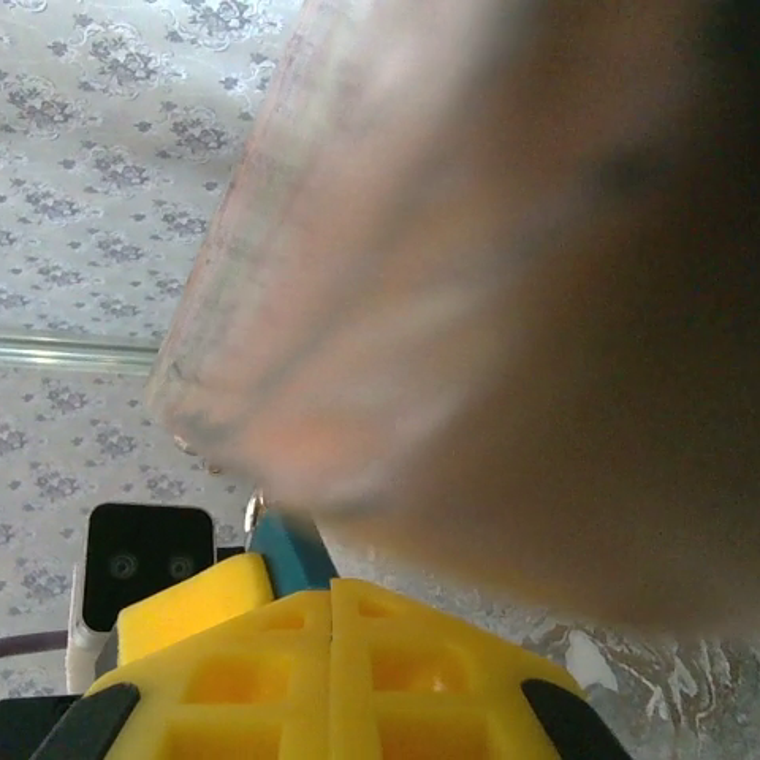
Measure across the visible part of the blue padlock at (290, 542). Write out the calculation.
Real span ≈ 1.1 cm
Edge pixels: (265, 560), (311, 529)
Apparent span = √((311 - 265)² + (560 - 529)²) = 55 px
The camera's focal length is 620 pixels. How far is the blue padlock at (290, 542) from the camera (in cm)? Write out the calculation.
Depth = focal length × real span / apparent span = 620 × 1.1 / 55 = 12.4 cm
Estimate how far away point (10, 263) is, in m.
0.68
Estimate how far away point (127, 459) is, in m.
0.79
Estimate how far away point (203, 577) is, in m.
0.12
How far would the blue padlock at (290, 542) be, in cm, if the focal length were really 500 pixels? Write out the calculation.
Depth = focal length × real span / apparent span = 500 × 1.1 / 55 = 10.0 cm
